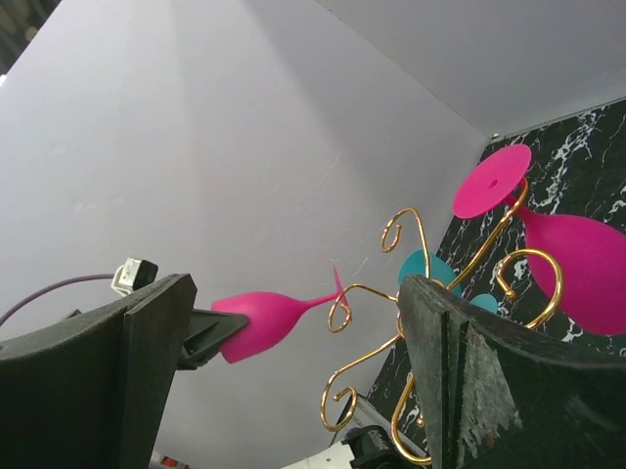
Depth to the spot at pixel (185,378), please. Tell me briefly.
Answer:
About 78.6 cm from the camera.
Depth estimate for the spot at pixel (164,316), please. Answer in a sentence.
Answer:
I'd say 12.1 cm.
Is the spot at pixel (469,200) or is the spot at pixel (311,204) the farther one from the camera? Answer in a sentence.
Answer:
That's the spot at pixel (311,204).
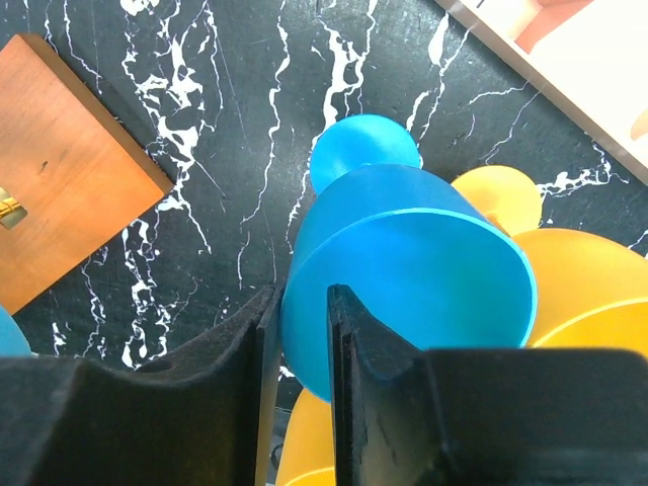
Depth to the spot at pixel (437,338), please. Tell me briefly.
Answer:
About 16.2 cm from the camera.
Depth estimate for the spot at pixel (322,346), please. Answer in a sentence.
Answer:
I'd say 15.6 cm.
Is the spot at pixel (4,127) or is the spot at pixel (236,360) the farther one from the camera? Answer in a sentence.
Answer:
That's the spot at pixel (4,127).
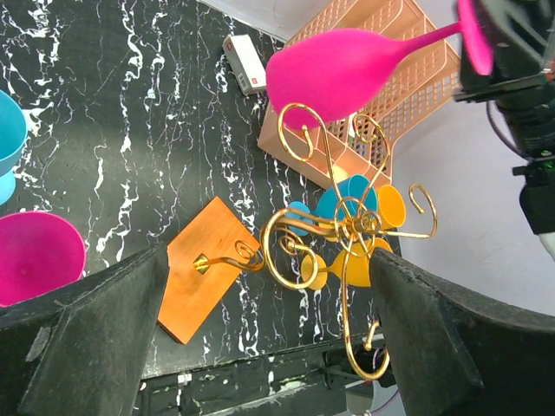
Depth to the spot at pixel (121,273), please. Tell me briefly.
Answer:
About 10.8 cm from the camera.
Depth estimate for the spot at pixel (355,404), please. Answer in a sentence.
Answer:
I'd say 68.2 cm.
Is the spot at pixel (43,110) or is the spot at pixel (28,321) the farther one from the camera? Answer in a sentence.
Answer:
That's the spot at pixel (43,110).
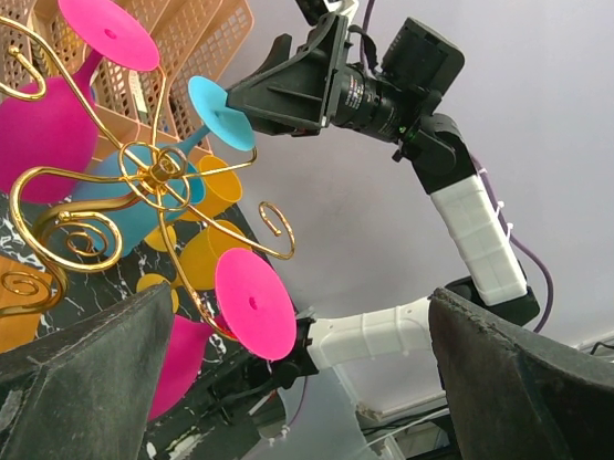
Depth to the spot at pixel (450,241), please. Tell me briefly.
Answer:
About 82.9 cm from the camera.
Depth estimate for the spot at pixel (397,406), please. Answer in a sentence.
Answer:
I'd say 92.5 cm.
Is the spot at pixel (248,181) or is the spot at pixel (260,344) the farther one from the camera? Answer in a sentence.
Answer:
That's the spot at pixel (248,181).
